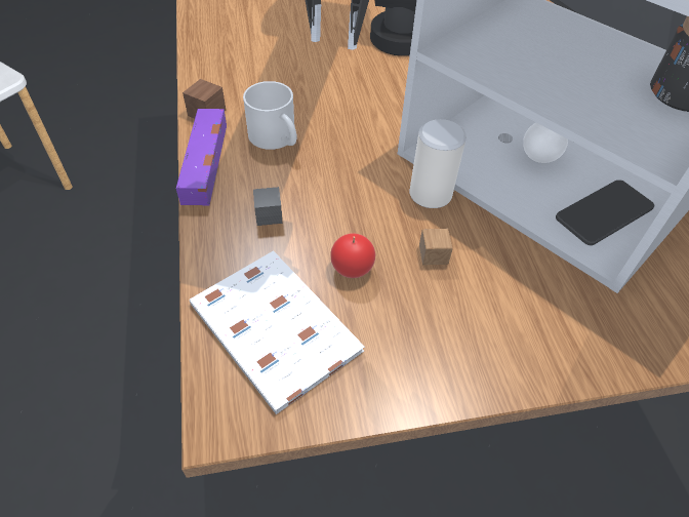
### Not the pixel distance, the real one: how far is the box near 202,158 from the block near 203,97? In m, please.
0.14

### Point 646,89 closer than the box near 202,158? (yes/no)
yes

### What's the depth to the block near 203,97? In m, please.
0.96

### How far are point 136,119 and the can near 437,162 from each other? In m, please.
1.91

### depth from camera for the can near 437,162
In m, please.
0.80

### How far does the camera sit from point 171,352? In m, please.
1.69

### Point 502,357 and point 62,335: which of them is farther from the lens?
point 62,335

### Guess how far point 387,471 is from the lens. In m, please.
1.49

